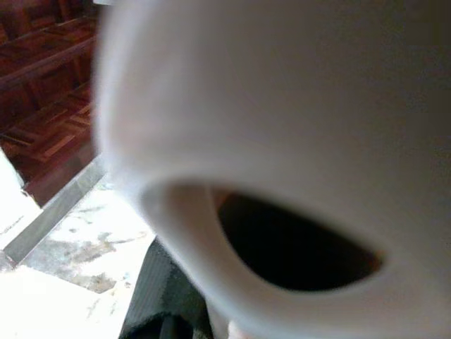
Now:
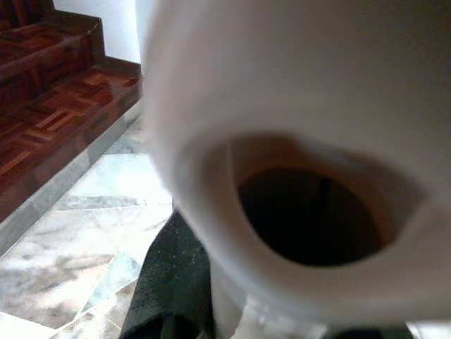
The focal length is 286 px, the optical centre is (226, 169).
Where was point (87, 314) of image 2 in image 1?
[126, 283]
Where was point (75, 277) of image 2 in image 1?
[115, 249]
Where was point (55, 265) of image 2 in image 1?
[97, 239]
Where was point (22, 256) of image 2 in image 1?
[69, 230]
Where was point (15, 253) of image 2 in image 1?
[63, 227]
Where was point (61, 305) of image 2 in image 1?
[103, 274]
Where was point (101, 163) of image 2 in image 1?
hidden
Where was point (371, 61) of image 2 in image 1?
out of view
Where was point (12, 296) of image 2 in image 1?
[62, 264]
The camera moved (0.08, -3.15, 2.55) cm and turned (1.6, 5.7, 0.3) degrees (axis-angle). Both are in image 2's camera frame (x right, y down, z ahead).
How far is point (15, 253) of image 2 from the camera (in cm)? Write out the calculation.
Match in image 1: (63, 227)
Lens distortion: small
Corrected for the turn = (63, 227) rotated by (-1.6, -5.7, -0.3) degrees = (22, 240)
Shift in y = 240 - 253 = -13 px
Pixels from centre = 240 - 169 = 71 px
Depth = (focal length × move down - pixels from centre × move ahead) / shift = (286 × (-3.15) - 71 × 2.55) / (-13) = (-900.9 - 181.05) / (-13) = -1081.95 / (-13) = 83.2 cm
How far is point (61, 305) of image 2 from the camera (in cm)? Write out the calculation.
Match in image 1: (103, 274)
Lens distortion: small
Corrected for the turn = (103, 274) rotated by (-1.6, -5.7, -0.3) degrees = (67, 289)
Shift in y = 289 - 305 = -16 px
Pixels from centre = 289 - 169 = 120 px
Depth = (focal length × move down - pixels from centre × move ahead) / shift = (286 × (-3.15) - 120 × 2.55) / (-16) = (-900.9 - 306) / (-16) = -1206.9 / (-16) = 75.4 cm
